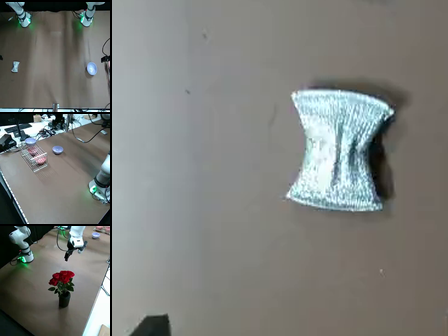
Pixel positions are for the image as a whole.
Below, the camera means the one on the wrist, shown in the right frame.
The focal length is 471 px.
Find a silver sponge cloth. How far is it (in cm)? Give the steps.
Location: (339, 152)
Opposite edges: (333, 208), (344, 90)
Size in the image = sqrt((344 - 333)^2 + (208 - 90)^2) = 119 px
Actual size ≈ 11.8 cm
Distance = focal length * actual size / size in the image = 471 * 11.8 / 119 = 46.7 cm
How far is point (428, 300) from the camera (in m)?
0.513
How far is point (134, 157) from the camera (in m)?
0.475
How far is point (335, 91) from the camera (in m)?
0.449
